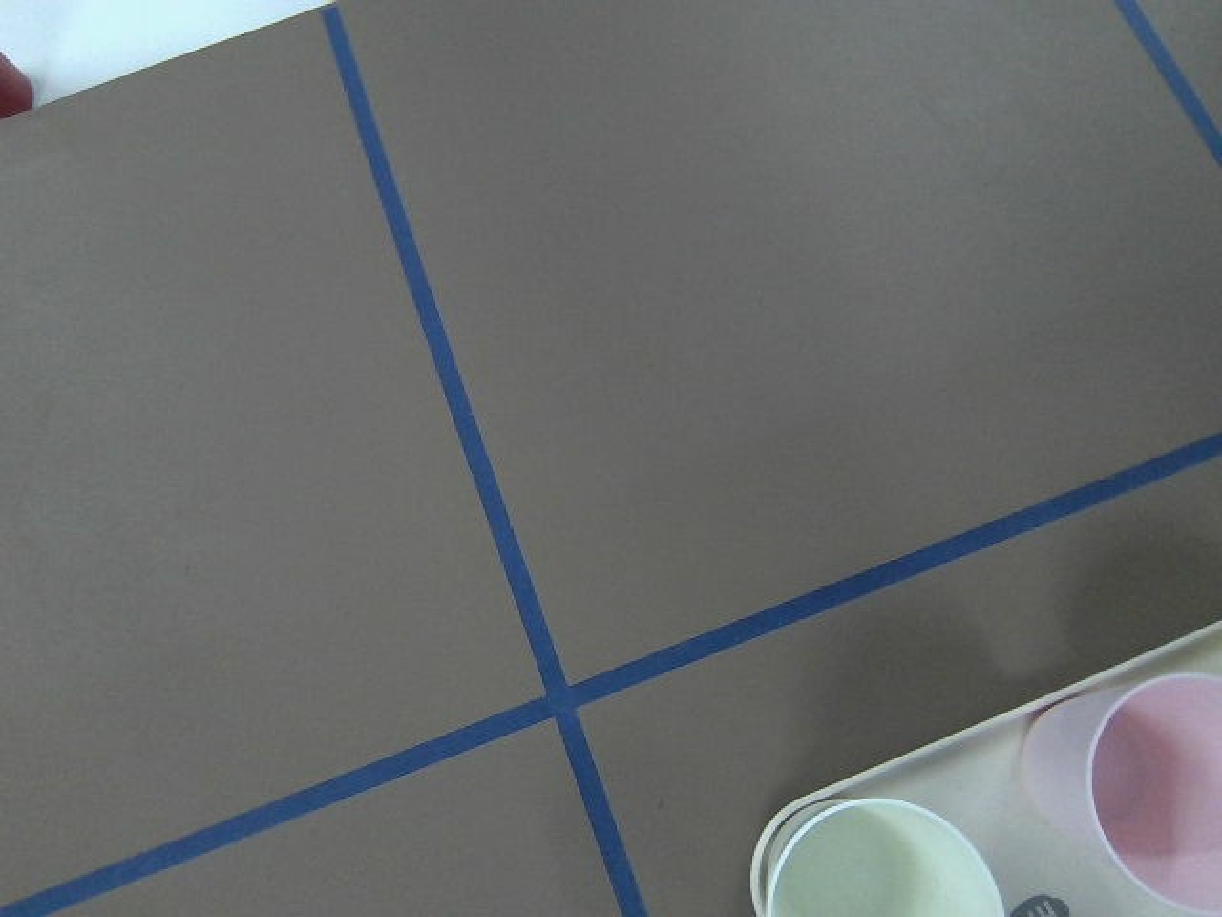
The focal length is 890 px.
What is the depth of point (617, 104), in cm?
46.7
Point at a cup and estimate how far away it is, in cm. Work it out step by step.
Pixel: (846, 858)
Opposite edges: (762, 857), (980, 857)
Size in pixels = 980 − 762 = 218 px
Physical size ≈ 8.5 cm
Distance from the camera = focal length × physical size / size in pixels = 890 × 8.5 / 218 = 34.7 cm
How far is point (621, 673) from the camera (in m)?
0.39
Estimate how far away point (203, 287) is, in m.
0.45
